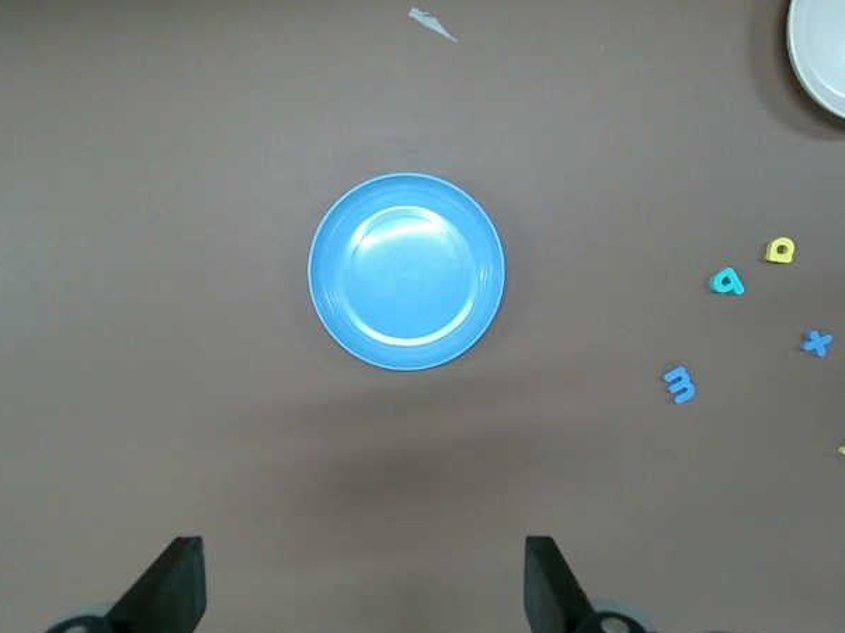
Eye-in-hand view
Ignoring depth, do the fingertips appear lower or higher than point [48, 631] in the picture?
higher
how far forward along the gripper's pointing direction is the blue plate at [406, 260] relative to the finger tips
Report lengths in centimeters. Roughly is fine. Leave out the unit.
41
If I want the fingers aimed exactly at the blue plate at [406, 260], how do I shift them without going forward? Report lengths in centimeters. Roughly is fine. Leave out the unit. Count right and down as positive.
[2, -11]
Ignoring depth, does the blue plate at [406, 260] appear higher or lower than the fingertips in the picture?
higher
